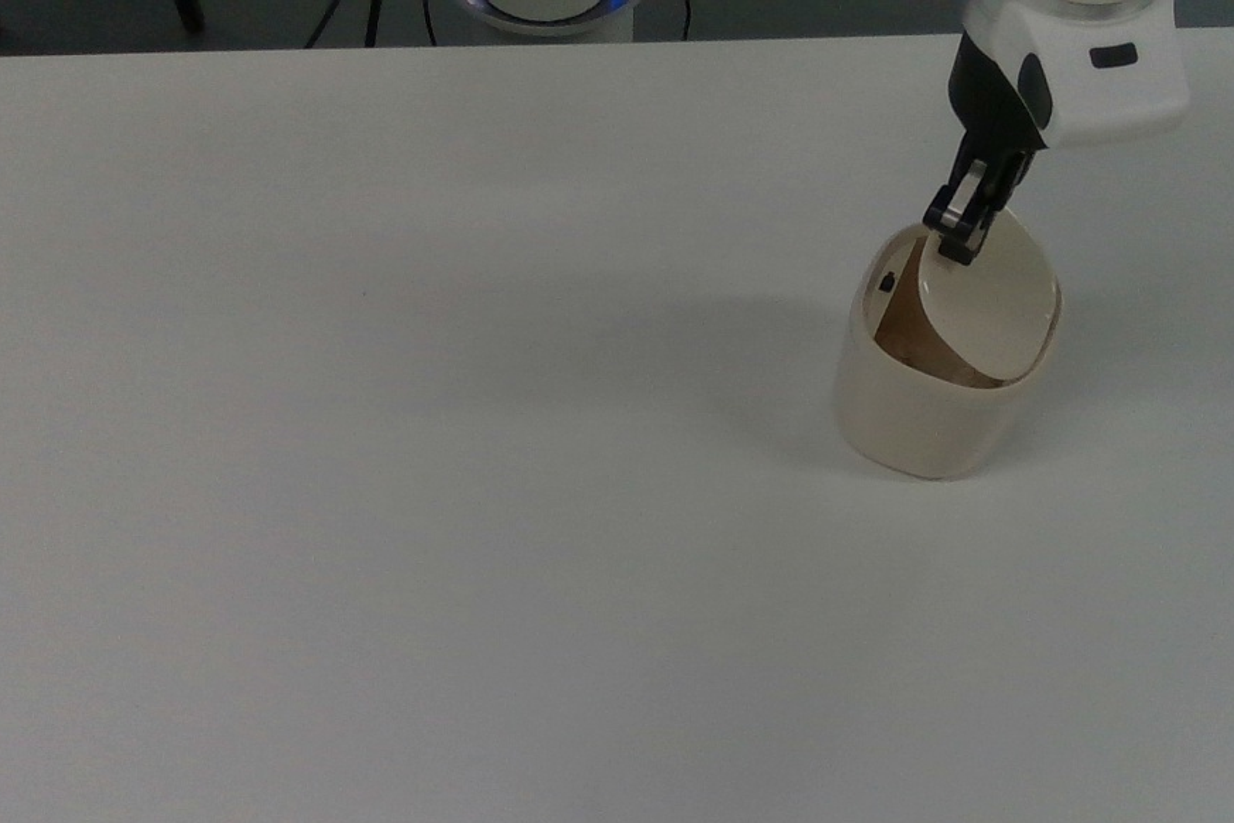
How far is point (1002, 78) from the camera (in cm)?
61.3
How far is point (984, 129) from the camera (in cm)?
64.5
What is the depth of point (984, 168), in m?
0.67
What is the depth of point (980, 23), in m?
0.60
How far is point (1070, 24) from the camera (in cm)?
56.0
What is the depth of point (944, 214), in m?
0.67
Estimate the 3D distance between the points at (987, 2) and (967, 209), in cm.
12.4
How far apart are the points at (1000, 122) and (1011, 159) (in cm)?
4.5
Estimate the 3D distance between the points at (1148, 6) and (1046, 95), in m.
0.06
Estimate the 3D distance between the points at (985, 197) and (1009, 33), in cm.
14.2
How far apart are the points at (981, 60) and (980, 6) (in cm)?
3.1
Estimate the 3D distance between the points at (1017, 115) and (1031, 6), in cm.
7.1
